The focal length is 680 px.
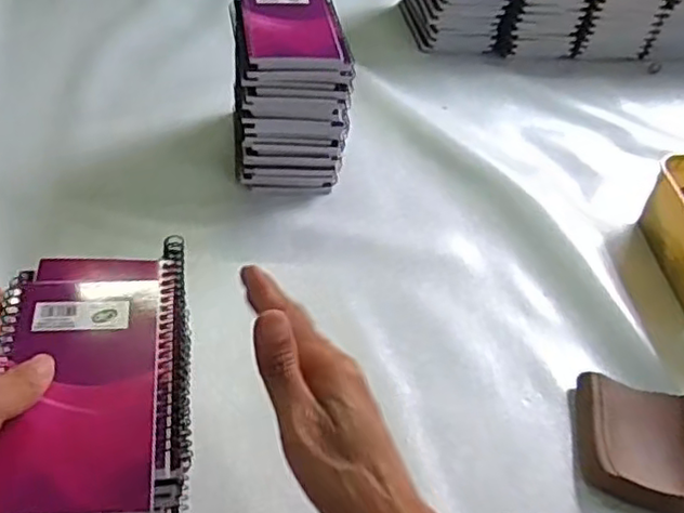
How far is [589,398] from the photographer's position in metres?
0.547

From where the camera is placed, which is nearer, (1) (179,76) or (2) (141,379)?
(2) (141,379)

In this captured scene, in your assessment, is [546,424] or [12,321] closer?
[12,321]

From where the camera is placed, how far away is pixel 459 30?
0.896 meters

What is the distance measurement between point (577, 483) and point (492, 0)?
1.991 feet

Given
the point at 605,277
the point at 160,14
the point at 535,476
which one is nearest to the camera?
the point at 535,476

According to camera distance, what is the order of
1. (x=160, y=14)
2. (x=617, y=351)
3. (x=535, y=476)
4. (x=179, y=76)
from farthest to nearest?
(x=160, y=14)
(x=179, y=76)
(x=617, y=351)
(x=535, y=476)

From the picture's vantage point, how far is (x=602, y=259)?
26.47 inches

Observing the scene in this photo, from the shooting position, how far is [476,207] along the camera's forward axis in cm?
69.5

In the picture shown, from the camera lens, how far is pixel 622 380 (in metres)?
0.573

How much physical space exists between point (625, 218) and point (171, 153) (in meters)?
0.465

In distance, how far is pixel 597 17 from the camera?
91.6cm

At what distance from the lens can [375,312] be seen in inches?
22.71

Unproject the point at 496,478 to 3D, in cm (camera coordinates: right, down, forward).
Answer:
(10.2, 15.0, 49.7)

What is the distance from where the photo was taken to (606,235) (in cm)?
71.9

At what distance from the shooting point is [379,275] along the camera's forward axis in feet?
1.999

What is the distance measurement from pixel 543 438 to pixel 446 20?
0.561 metres

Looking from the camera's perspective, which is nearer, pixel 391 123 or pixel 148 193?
pixel 148 193

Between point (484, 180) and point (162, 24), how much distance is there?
0.470 meters

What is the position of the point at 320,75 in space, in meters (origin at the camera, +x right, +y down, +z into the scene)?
(-0.019, -0.157, 0.579)

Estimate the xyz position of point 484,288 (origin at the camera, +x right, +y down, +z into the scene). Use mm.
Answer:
(123, 26, 626)

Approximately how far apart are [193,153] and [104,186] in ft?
0.328

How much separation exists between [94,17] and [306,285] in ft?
1.677
